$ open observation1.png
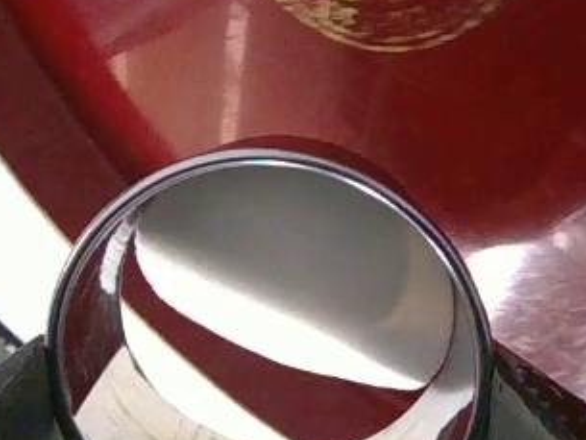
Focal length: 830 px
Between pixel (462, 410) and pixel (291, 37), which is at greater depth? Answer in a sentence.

Out of pixel (462, 410) and pixel (291, 37), the one further from the camera is pixel (291, 37).

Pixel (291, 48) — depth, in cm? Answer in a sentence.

Pixel (291, 48) has a depth from the camera of 17.7 cm.

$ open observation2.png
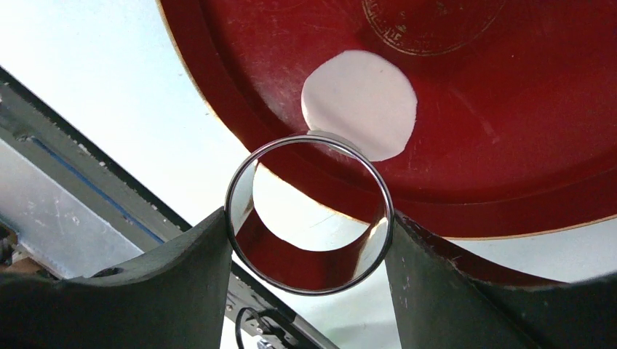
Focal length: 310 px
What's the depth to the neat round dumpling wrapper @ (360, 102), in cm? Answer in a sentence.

In camera coordinates, the neat round dumpling wrapper @ (360, 102) has a depth of 15.9 cm.

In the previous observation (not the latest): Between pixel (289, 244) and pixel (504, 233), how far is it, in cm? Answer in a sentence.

The estimated distance from pixel (289, 244) to pixel (504, 233) is 4.8 cm.

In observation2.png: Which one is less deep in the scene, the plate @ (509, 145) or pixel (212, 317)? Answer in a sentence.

Of pixel (212, 317) and the plate @ (509, 145), the one nearer the lens is pixel (212, 317).

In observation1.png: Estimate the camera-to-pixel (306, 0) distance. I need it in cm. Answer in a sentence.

Relative to the camera, pixel (306, 0) sits at a depth of 16.6 cm.

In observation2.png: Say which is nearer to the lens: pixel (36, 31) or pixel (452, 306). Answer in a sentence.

The nearer to the camera, of pixel (36, 31) and pixel (452, 306), is pixel (452, 306).

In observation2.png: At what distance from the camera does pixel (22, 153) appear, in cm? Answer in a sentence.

Measured from the camera, pixel (22, 153) is 41.4 cm away.

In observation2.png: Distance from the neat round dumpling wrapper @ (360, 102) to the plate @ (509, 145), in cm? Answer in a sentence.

The plate @ (509, 145) and the neat round dumpling wrapper @ (360, 102) are 9.7 cm apart.

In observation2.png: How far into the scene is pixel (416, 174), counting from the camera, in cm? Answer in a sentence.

The camera sees pixel (416, 174) at a depth of 21.7 cm.

